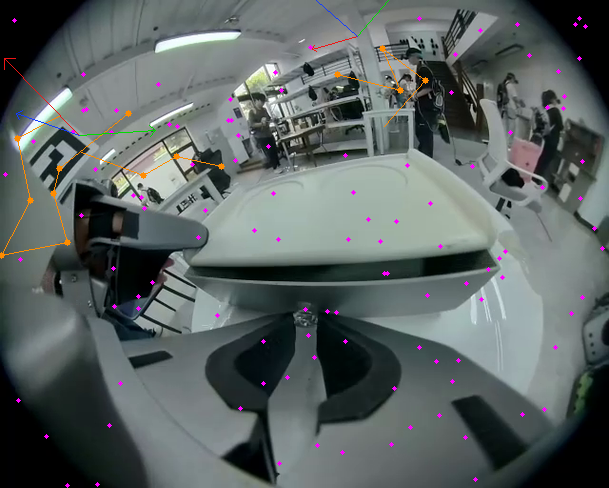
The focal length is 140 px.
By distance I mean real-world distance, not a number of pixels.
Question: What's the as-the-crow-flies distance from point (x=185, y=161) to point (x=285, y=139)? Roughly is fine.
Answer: Straight line: 15 ft.

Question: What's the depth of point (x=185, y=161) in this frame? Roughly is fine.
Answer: I'd estimate 12 ft.

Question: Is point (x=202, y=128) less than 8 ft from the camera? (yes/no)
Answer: no

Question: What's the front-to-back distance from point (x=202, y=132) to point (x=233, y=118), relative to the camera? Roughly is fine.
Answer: About 2 ft.

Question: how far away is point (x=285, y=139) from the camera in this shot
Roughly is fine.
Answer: Point (x=285, y=139) sits about 7 ft away.

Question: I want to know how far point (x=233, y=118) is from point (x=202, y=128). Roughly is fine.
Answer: Around 5 ft.

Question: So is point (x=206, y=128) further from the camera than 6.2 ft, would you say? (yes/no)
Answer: yes

